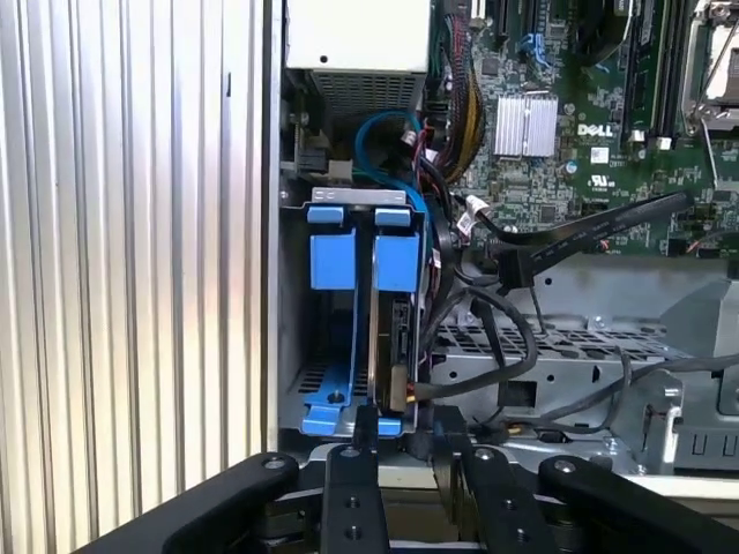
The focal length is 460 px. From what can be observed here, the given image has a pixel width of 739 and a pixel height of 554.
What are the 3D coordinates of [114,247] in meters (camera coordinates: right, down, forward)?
(-0.210, -0.028, 0.373)

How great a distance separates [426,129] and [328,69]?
13.5cm

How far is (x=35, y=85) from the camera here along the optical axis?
359mm

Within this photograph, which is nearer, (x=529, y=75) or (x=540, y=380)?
(x=540, y=380)

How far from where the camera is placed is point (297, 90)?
0.221 m

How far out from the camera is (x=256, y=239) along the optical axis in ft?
1.221

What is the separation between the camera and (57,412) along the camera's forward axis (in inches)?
15.40

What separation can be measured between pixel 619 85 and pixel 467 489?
1.114 feet

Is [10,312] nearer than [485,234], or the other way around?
[485,234]

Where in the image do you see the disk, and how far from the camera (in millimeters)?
[398,329], 227 millimeters

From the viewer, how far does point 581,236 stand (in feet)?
1.097

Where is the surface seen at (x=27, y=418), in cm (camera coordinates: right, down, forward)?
(-29.9, 11.9, 39.3)

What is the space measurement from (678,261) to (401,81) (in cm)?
29.0

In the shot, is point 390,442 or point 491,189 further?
point 491,189

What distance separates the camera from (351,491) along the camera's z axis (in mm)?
96

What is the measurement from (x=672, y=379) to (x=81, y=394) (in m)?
0.433

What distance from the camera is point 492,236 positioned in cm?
35.2

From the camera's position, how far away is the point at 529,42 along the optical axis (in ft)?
1.038
